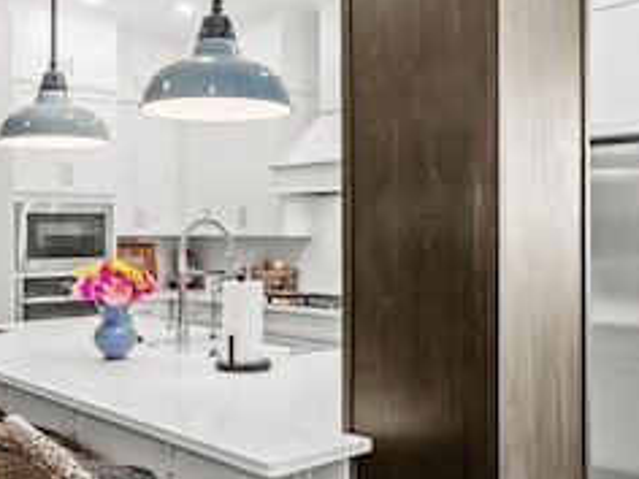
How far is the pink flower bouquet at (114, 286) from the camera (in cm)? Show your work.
Opposite edges: (71, 285), (157, 284)
Actual span ≈ 29.2 cm
Span in the image = sqrt((157 - 71)^2 + (285 - 284)^2) = 86 px
Focal length ≈ 870 px
Depth = focal length * actual span / span in the image = 870 * 29.2 / 86 = 295.4 cm
